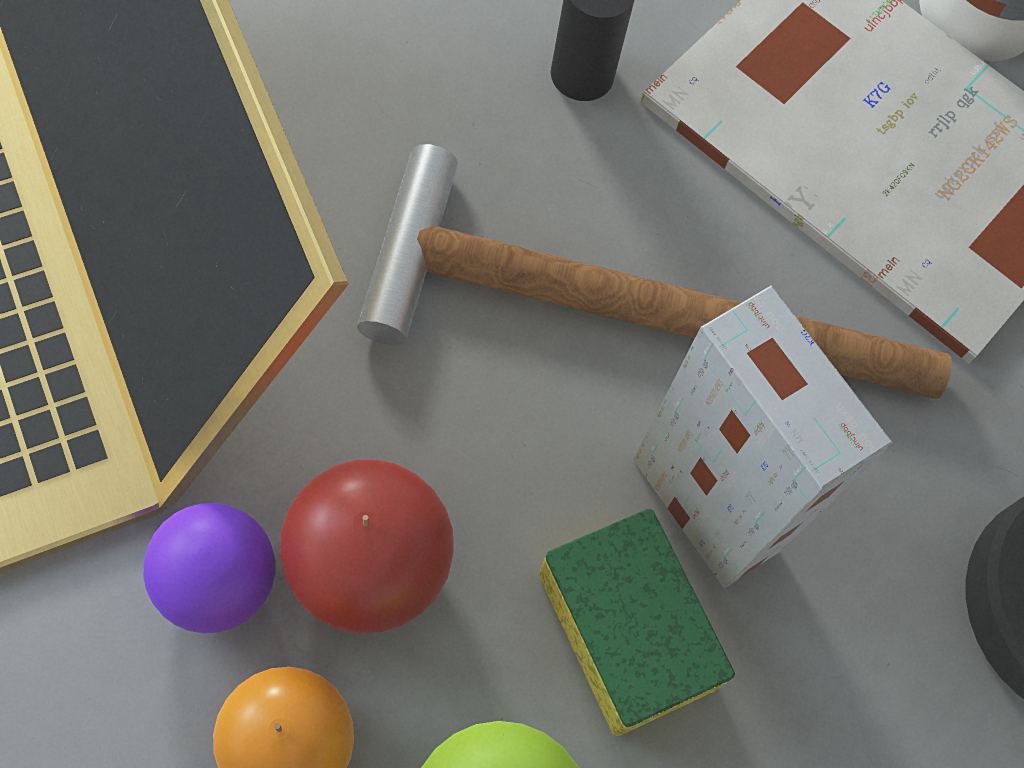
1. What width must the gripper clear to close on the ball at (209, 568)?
about 0.059 m
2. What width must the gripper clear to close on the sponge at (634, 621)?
about 0.064 m
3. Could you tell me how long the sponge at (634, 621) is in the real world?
about 0.090 m
